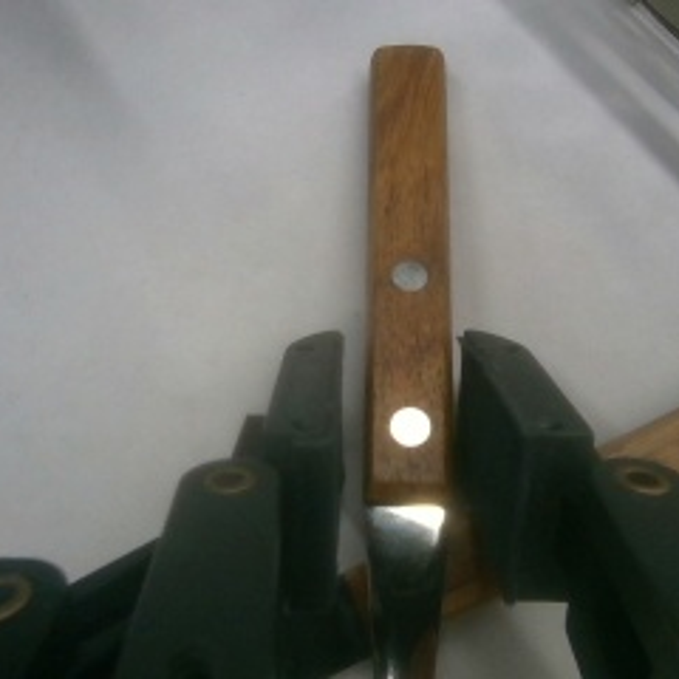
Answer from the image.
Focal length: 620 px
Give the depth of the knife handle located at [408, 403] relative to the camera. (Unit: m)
Roughly 0.082 meters

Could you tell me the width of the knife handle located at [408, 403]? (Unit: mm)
Roughly 13 millimeters

